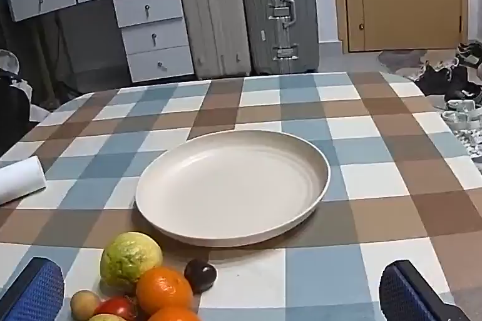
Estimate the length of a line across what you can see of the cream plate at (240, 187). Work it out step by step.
True span ≈ 19.7 cm
Edges: (136, 188), (326, 188)
Span in pixels = 326 − 136 = 190 px
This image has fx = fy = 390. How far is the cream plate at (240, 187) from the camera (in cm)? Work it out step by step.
Distance from the camera = focal length × true span / span in pixels = 390 × 19.7 / 190 = 40.4 cm
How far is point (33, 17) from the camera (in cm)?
207.1
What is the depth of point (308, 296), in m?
0.277
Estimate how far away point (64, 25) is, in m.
2.279
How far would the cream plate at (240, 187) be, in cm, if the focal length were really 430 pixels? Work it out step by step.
Distance from the camera = focal length × true span / span in pixels = 430 × 19.7 / 190 = 44.6 cm
